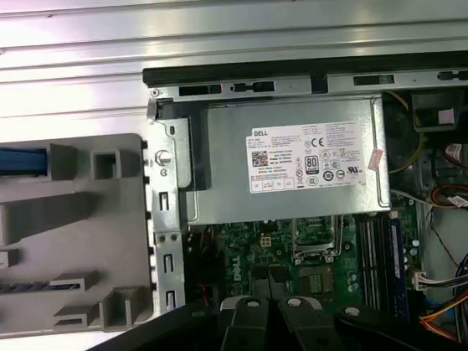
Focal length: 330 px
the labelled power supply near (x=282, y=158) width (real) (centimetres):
8
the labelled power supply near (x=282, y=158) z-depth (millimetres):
221
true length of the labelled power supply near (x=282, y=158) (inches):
6
